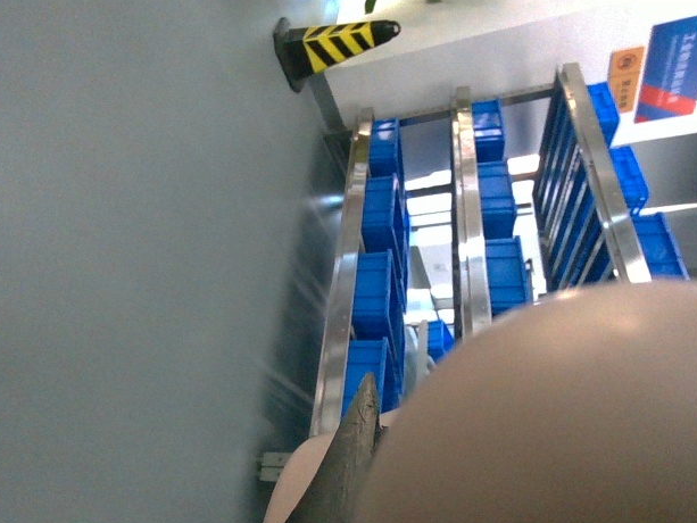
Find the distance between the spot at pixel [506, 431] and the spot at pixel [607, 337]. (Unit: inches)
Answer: 0.8 inches.
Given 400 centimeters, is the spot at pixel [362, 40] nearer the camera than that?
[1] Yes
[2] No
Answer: 1
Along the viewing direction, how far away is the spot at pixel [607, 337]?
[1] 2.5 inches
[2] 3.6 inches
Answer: 1
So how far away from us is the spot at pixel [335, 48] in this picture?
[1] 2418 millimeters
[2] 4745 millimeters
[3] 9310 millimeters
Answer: 1
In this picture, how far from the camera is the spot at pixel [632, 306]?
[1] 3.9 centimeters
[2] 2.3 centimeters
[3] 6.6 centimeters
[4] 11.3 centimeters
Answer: 3
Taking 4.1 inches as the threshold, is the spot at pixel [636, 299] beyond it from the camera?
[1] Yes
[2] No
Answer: 2
